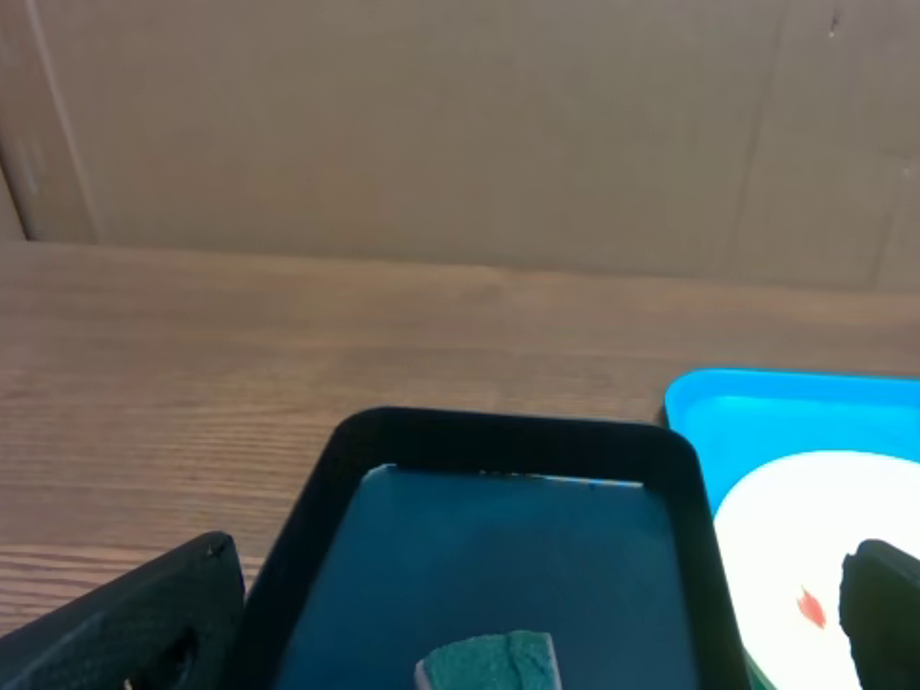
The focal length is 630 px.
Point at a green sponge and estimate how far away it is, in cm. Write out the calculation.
Position in the image: (493, 662)
Endpoints: (422, 660), (554, 660)
Size in pixels = 554 − 422 = 132 px
True size ≈ 4.8 cm
Depth = focal length × true size ÷ size in pixels = 630 × 4.8 ÷ 132 = 22.9 cm
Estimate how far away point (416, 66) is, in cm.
54.4
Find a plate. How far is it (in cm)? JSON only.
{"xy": [830, 499], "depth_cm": 32.8}
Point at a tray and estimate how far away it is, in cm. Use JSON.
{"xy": [758, 414], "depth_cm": 41.4}
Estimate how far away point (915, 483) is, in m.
0.330
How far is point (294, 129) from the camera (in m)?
0.576
